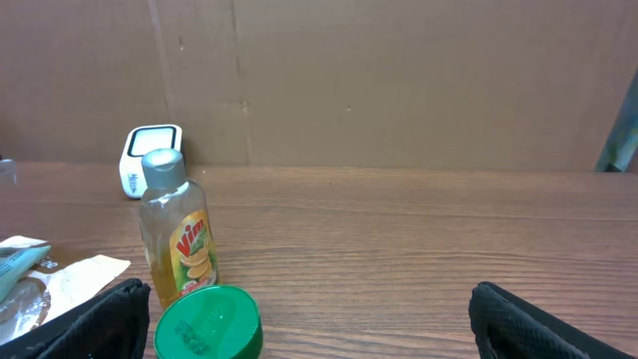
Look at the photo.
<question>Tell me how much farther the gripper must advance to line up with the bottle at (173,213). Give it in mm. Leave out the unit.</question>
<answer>153</answer>
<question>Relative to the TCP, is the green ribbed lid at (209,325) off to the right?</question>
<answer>No.</answer>
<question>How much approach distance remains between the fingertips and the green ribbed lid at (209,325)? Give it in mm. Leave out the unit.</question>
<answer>76</answer>
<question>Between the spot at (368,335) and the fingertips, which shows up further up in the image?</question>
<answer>The fingertips.</answer>
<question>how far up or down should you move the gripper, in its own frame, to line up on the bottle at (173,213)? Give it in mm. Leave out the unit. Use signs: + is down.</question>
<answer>64</answer>
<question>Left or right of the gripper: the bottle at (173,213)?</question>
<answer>left</answer>
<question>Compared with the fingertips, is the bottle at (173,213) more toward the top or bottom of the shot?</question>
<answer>Top.</answer>
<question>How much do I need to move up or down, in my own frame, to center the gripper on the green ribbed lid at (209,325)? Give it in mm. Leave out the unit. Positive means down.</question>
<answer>101</answer>
